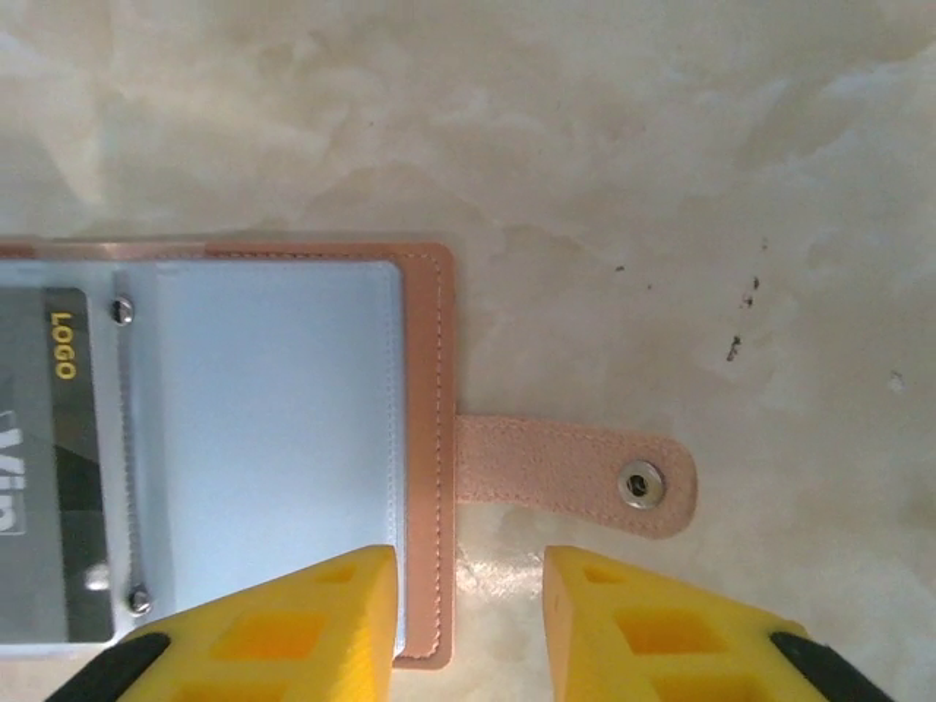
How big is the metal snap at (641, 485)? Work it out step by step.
Physical size ~ 1.2 cm
Edges: (641, 459), (641, 508)
Size in the image = 508 - 459 = 49 px
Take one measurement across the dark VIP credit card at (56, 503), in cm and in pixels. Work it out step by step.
Physical size ~ 8.5 cm
Edges: (56, 288), (56, 642)
Size in the image = 642 - 288 = 354 px
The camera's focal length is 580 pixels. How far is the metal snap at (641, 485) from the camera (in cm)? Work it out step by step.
Depth = focal length * physical size / size in the image = 580 * 1.2 / 49 = 14.2 cm
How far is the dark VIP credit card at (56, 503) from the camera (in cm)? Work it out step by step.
Depth = focal length * physical size / size in the image = 580 * 8.5 / 354 = 13.9 cm
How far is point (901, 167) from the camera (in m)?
0.132
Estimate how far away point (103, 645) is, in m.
0.139
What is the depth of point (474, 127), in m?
0.134
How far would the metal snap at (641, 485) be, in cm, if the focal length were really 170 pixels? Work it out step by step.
Depth = focal length * physical size / size in the image = 170 * 1.2 / 49 = 4.2 cm
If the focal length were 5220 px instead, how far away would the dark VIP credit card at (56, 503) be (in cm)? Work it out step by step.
Depth = focal length * physical size / size in the image = 5220 * 8.5 / 354 = 125.3 cm
